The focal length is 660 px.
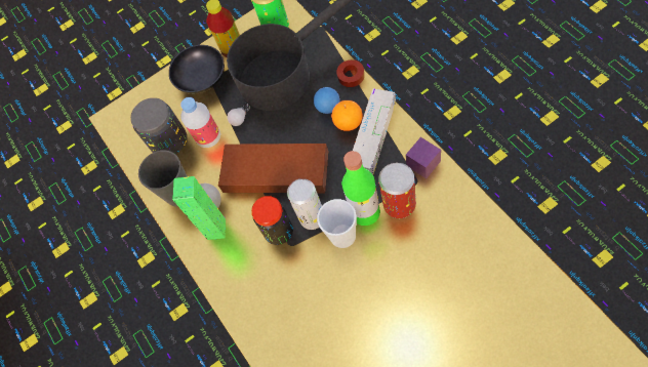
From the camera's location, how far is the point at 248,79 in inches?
59.80

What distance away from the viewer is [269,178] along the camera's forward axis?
136.0 cm

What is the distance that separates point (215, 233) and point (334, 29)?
4.775 ft

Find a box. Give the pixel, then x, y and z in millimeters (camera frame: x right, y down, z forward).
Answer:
[374,127], at (105, -116, 1373)

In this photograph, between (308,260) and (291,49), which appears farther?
(291,49)

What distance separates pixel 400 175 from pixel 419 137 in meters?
0.144

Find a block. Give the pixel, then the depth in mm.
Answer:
(423, 157), 1312 mm

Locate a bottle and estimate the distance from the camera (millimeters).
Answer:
(221,26), 1463 millimeters

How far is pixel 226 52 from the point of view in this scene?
5.067ft

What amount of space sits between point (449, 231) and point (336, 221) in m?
0.222

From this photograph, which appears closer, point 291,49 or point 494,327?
point 494,327

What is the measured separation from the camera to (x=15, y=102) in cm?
266.4

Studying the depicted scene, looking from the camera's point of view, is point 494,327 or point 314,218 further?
point 314,218

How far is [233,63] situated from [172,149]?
234mm

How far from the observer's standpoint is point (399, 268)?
1275 mm

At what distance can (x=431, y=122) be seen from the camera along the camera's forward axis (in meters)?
2.333

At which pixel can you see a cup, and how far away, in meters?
(338, 222), 1.320 meters

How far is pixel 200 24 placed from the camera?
269.5 centimetres

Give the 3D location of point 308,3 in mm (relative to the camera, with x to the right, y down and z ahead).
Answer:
(-64, -724, 2656)

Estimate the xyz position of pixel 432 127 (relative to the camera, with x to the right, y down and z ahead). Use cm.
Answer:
(38.0, -19.6, 232.3)

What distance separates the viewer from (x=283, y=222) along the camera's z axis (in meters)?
1.264
